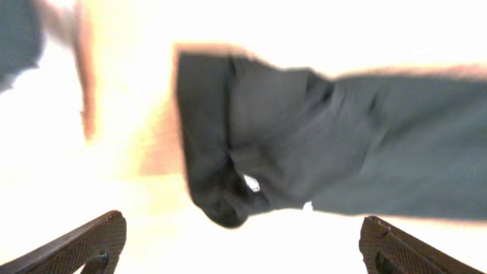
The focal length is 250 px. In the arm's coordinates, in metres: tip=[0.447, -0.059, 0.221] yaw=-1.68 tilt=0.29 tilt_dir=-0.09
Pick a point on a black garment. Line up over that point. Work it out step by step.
Black garment: at (364, 144)
Spot straight below the gripper: (244, 133)
Offset right in the picture ≈ 0.157 m
Offset up in the picture ≈ -0.012 m
Picture right, in the arm's axes = (cos(yaw), sin(yaw)) = (cos(-1.68), sin(-1.68)) = (-0.109, -0.994)
Picture up, in the arm's axes = (-sin(yaw), cos(yaw)) = (0.994, -0.109)
Move = offset right × picture right + offset up × picture up = 0.157 × (-0.109, -0.994) + (-0.012) × (0.994, -0.109) = (-0.029, -0.155) m
New position = tip + move = (0.447, -0.059) + (-0.029, -0.155) = (0.418, -0.214) m
Length of the move = √((-0.029)² + (-0.155)²) = 0.158 m
Lined up before the move (within 0.02 m)? 0.158 ≥ 0.02, so no
